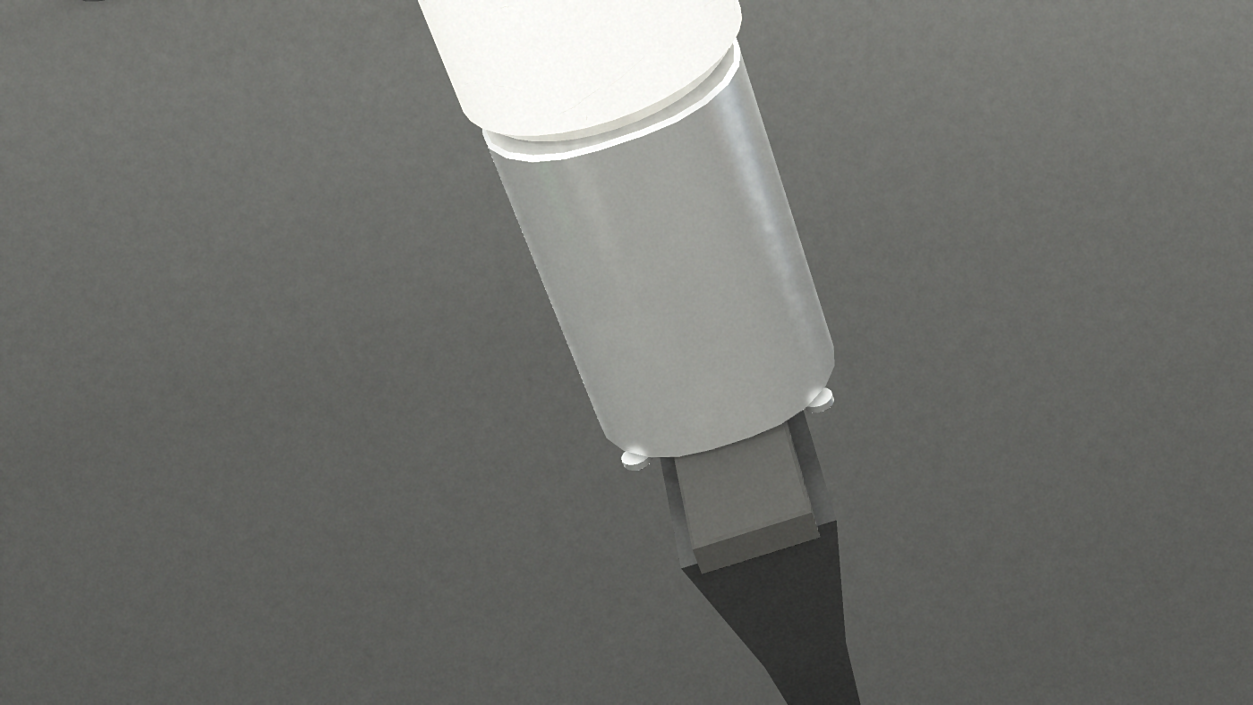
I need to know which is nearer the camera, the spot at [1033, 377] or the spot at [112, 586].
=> the spot at [112, 586]
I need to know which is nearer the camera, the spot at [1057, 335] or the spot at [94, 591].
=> the spot at [94, 591]
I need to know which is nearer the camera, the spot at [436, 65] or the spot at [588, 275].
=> the spot at [588, 275]
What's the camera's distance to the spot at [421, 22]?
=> 75.2 inches
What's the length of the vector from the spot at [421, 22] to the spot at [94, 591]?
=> 43.2 inches
